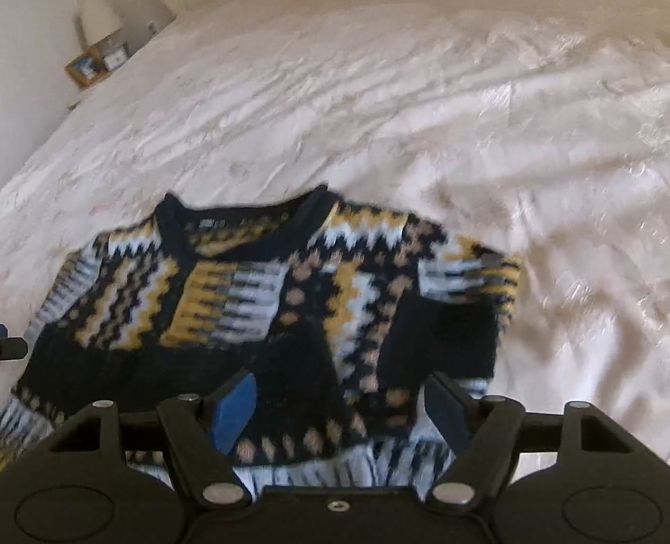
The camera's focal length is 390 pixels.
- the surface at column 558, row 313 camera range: 20.6 cm
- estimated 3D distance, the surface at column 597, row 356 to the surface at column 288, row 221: 23.5 cm
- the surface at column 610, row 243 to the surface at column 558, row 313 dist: 7.3 cm
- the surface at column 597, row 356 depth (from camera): 18.3 cm
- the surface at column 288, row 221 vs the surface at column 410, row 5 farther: the surface at column 410, row 5
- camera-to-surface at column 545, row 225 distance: 24.8 cm
